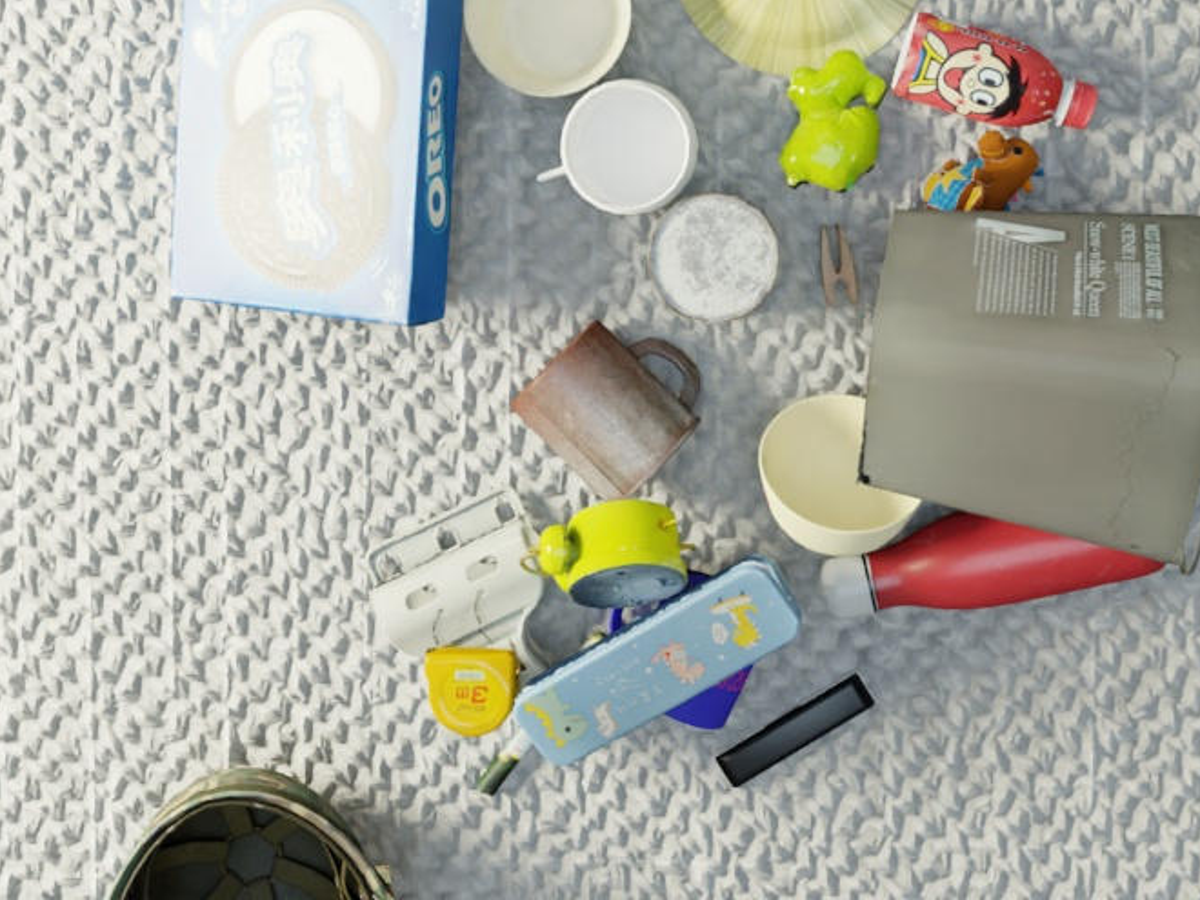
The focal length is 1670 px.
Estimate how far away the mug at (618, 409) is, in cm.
117.6
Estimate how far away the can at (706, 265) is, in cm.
116.8
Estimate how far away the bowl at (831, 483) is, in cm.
117.0
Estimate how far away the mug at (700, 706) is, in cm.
118.8
